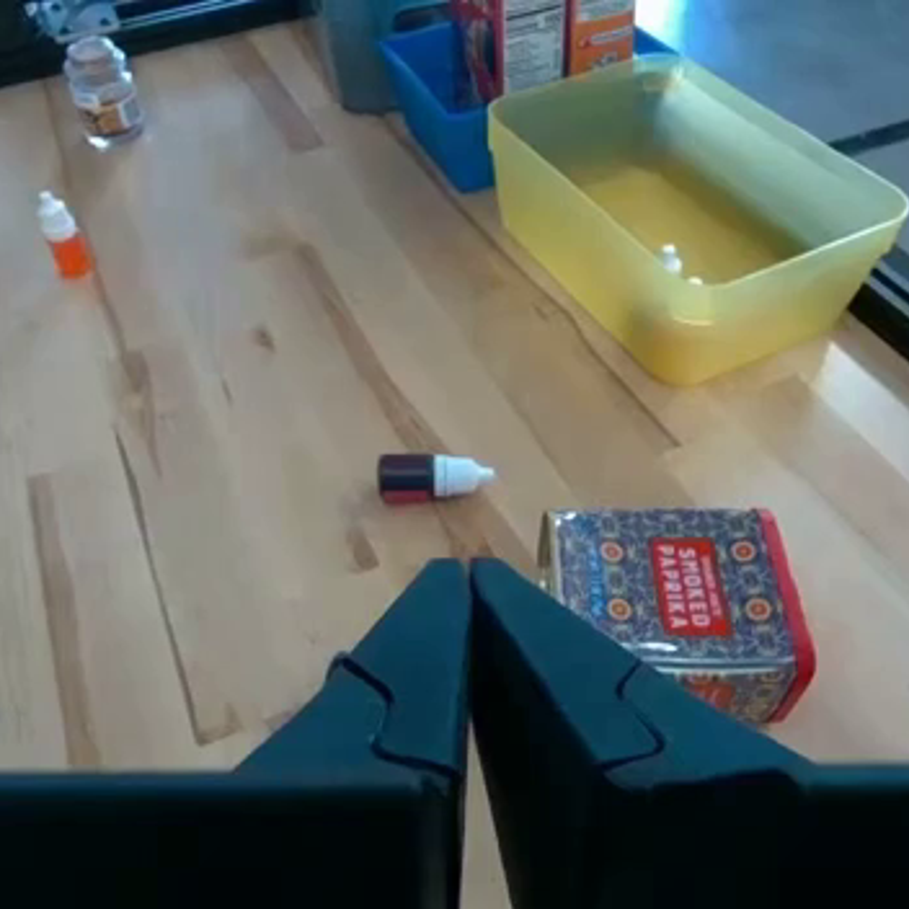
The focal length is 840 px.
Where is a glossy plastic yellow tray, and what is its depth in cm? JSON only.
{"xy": [649, 163], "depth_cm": 50.5}
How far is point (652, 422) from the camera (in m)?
0.385
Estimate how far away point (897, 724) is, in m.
0.290
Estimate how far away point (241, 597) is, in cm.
33.8
